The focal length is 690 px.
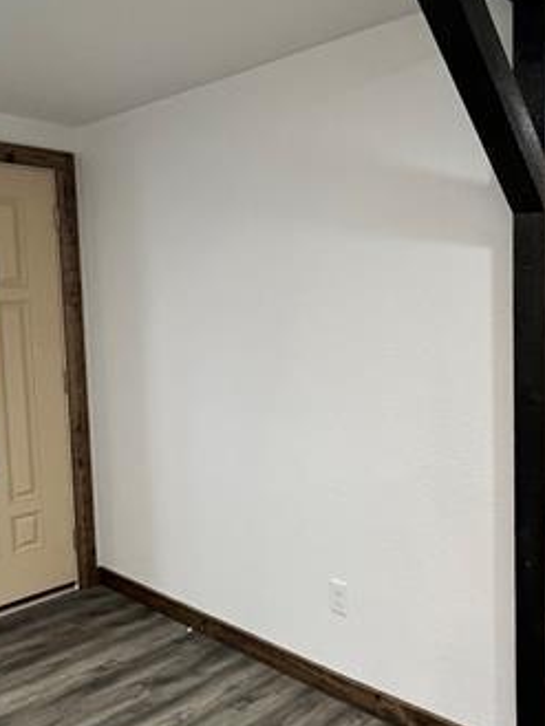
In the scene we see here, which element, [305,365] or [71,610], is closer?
[305,365]

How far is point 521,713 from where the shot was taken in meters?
1.97

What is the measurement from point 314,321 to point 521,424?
97 cm

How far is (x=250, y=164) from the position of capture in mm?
2834

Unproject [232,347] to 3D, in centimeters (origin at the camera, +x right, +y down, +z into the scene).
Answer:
(-13, -7, 300)

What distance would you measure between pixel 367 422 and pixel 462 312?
22.2 inches

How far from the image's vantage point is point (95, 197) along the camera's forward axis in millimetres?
3736

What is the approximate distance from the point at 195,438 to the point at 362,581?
109 centimetres

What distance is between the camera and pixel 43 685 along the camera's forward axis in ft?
9.90

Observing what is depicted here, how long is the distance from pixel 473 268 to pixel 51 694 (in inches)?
91.5

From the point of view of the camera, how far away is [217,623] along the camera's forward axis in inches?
126

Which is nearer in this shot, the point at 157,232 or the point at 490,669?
the point at 490,669

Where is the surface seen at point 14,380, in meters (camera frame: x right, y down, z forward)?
(-1.22, 0.08, 3.72)

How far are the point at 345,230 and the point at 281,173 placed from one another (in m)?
0.41

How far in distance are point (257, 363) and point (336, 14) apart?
52.5 inches

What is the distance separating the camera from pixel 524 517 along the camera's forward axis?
191cm

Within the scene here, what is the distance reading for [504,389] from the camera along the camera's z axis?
203cm

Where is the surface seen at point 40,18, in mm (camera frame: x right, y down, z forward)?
(-713, -1116, 2416)

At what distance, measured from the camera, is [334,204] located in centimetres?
250

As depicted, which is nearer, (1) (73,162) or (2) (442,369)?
(2) (442,369)

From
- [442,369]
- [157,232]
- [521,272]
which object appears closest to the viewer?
[521,272]

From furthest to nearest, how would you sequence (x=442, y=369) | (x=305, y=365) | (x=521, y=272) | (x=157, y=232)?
(x=157, y=232)
(x=305, y=365)
(x=442, y=369)
(x=521, y=272)

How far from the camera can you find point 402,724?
2409mm
